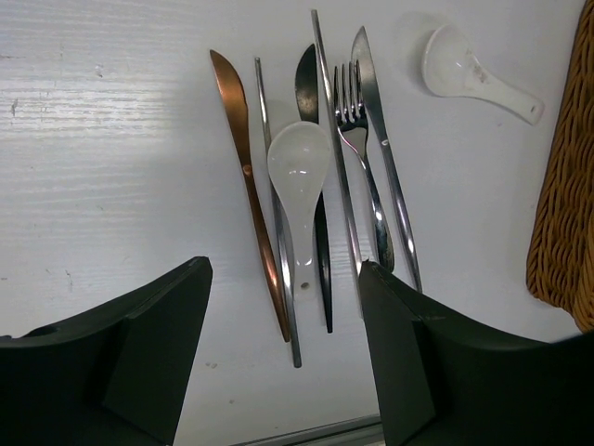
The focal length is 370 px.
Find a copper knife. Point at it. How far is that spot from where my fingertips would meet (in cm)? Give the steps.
Where the fingertips would meet: pixel (282, 267), depth ≈ 14.9 cm
Copper knife: pixel (229, 84), depth ≈ 22.6 cm
Forward = object depth − fingertip depth = 22.6 − 14.9 = 7.7 cm
Right of the fingertips ≈ -3.6 cm
Down from the fingertips ≈ -10.5 cm
Straight-line distance = √(forward² + right² + down²) = √(7.7² + (-3.6)² + (-10.5)²) = 13.5 cm
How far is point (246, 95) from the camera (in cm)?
23.2
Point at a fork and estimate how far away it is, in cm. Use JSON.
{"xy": [349, 113], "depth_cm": 25.2}
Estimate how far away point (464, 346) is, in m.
0.06
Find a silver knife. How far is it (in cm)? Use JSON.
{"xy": [362, 51], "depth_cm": 24.4}
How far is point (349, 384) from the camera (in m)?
0.32
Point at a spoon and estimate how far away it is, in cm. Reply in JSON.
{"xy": [452, 70], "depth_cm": 25.4}
